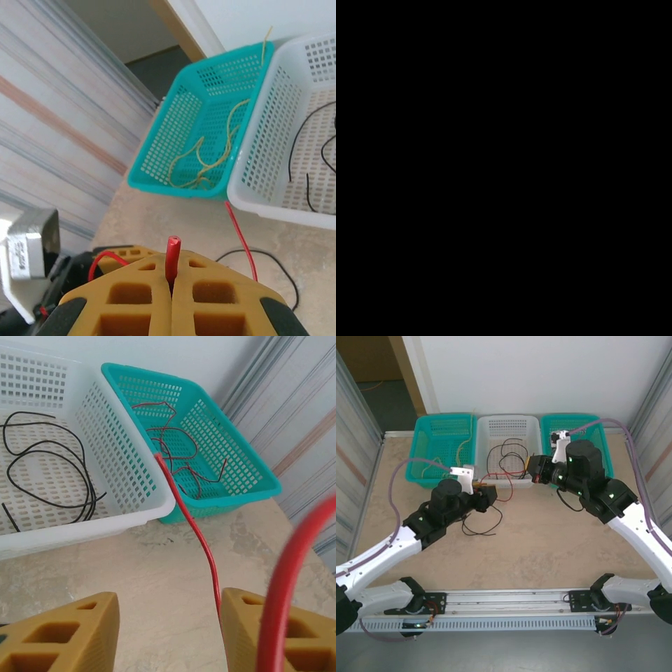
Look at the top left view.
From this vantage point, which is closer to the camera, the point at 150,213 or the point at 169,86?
the point at 150,213

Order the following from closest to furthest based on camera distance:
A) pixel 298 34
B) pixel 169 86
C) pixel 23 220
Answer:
pixel 23 220 → pixel 298 34 → pixel 169 86

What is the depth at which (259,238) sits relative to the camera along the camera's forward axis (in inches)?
18.30

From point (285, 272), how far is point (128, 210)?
0.422 metres

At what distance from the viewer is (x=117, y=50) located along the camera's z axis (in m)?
3.347

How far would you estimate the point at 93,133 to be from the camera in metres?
0.820

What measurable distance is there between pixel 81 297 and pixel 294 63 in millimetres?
575

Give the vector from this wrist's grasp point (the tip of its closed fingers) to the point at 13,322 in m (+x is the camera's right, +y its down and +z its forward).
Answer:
(-0.125, 0.089, 0.125)

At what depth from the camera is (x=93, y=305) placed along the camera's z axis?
6.1 cm

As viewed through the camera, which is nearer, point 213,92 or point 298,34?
point 298,34

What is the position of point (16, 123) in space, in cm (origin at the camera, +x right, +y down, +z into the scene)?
(-37.0, -10.9, 67.3)

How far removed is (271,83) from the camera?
495 millimetres

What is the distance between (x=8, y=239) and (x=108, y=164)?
67.6cm

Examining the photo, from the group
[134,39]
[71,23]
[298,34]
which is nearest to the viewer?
[298,34]

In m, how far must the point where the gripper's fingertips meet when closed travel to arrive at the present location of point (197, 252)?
0.456

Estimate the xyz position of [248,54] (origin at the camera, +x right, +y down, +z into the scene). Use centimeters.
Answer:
(17.3, -24.3, 58.2)

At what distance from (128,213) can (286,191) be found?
40.1cm

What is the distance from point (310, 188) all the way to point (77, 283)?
15.02 inches

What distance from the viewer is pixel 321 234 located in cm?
40.8

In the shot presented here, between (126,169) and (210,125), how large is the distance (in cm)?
34.7

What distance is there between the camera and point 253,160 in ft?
1.482

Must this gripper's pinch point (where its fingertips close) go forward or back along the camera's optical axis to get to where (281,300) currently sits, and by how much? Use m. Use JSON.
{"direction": "back", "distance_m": 0.031}

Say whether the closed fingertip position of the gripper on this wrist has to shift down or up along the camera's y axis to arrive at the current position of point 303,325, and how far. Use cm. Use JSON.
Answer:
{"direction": "down", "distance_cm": 17.8}

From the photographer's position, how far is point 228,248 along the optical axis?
0.493 metres

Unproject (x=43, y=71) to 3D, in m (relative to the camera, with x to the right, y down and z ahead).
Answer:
(-0.321, -0.249, 0.707)

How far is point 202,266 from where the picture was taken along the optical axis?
0.267ft
